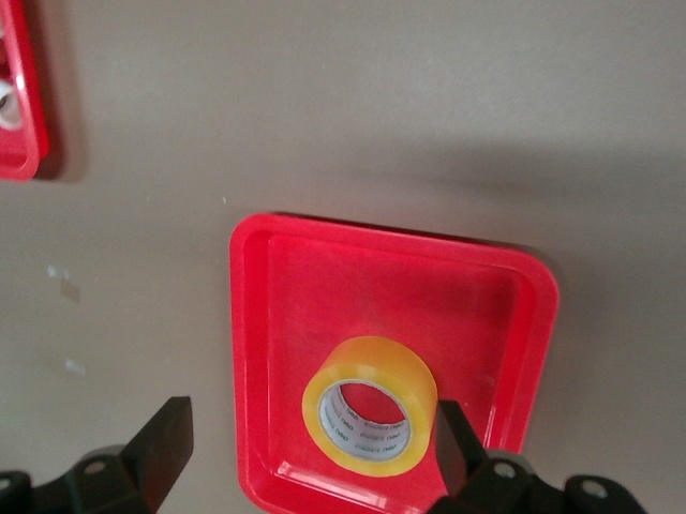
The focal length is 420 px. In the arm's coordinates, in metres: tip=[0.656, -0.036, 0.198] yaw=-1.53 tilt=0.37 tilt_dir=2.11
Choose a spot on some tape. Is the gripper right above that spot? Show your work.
Tape: pixel (370, 405)
Where the gripper would land: (407, 265)
Gap right in the picture ~ -0.031 m
Gap up in the picture ~ -0.147 m
Picture right, in the arm's axes = (cos(yaw), sin(yaw)) = (cos(-1.53), sin(-1.53)) = (0.041, -0.999)
Picture up, in the arm's axes = (-sin(yaw), cos(yaw)) = (0.999, 0.041)
Move = gap right * picture right + gap up * picture up = -0.031 * (0.041, -0.999) + (-0.147) * (0.999, 0.041) = (-0.148, 0.025) m
New position = tip + move = (0.656, -0.036) + (-0.148, 0.025) = (0.508, -0.011) m
Distance to move = sqrt((-0.148)**2 + 0.025**2) = 0.150 m
Lined up (within 0.02 m)? 0.150 >= 0.02, so no
